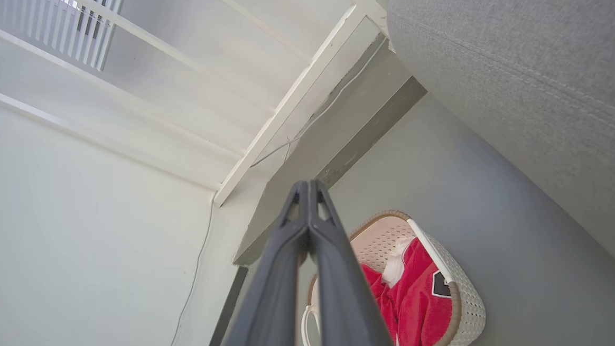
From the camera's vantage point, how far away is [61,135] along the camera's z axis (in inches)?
30.05

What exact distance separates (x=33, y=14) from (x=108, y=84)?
0.253 metres

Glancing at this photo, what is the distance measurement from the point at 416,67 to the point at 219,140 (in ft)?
2.197

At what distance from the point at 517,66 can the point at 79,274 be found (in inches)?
45.42

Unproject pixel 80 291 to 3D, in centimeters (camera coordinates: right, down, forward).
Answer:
(-73.7, 38.8, 79.5)

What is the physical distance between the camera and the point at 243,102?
1001mm

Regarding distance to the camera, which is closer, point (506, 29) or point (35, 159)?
point (506, 29)

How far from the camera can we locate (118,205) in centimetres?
85.2

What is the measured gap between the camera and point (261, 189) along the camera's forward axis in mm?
1130

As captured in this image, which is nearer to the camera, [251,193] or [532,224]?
[532,224]

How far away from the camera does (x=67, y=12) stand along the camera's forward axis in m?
0.617

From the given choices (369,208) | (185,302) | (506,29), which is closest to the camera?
(506,29)

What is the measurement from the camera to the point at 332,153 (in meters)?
0.801

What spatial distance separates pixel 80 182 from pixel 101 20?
499 mm

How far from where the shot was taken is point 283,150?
110.8cm

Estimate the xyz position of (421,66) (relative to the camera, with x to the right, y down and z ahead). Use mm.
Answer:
(151, -140, 340)

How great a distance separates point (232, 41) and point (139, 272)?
2.885 ft

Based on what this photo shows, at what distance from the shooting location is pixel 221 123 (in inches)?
40.88

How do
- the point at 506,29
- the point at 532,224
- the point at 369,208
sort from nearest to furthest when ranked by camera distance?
the point at 506,29 < the point at 532,224 < the point at 369,208

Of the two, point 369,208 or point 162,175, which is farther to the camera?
point 162,175

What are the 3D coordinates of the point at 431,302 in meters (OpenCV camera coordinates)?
(0.177, 0.184, 0.373)

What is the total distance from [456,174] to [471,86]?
329mm

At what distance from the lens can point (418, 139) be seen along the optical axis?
63.8 cm
